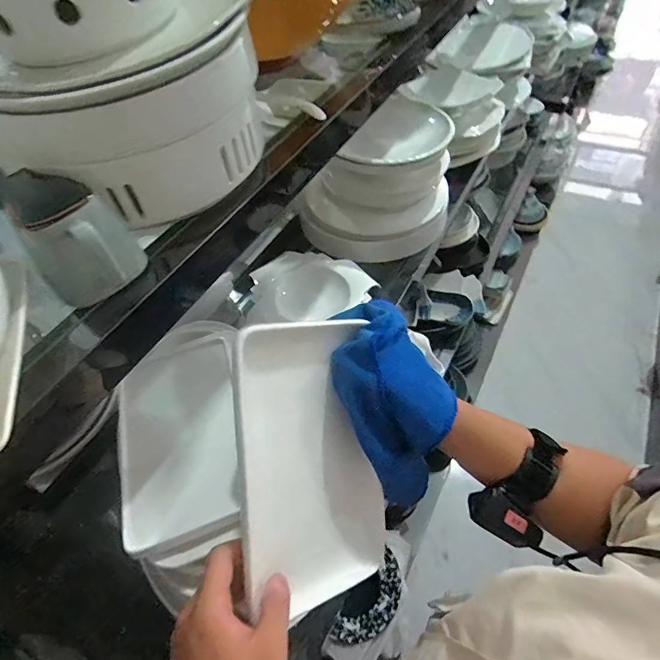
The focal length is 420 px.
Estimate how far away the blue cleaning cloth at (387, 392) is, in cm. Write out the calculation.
Opposite edges: (336, 315), (422, 497)
Physical size ≈ 19.5 cm
Size in pixels = √((422 - 336)² + (497 - 315)²) = 201 px
Depth = focal length · physical size / size in pixels = 420 · 19.5 / 201 = 40.7 cm
